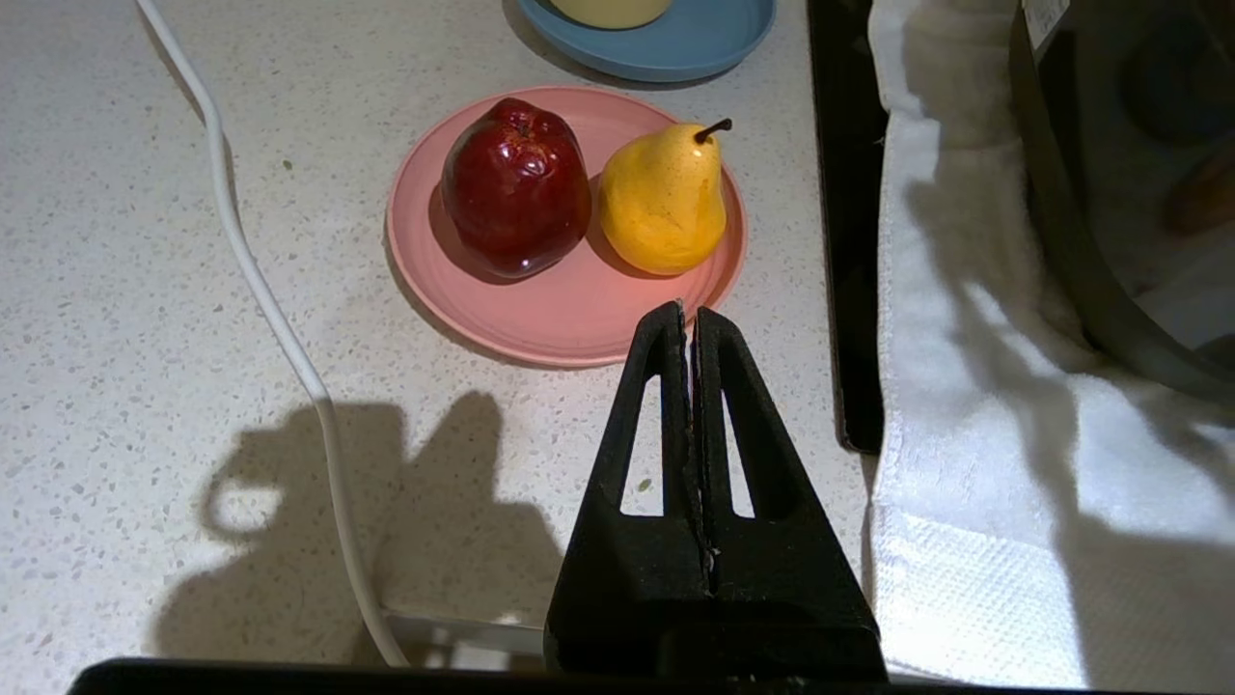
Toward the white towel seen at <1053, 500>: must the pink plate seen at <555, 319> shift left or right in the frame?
right
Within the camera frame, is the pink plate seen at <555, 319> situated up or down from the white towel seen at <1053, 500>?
up
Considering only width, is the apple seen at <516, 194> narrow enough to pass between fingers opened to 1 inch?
no
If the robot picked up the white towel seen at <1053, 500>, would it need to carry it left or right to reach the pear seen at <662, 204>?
left
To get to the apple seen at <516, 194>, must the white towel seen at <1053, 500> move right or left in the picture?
left
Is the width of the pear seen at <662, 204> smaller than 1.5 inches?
no
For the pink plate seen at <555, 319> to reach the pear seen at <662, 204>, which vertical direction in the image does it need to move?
up
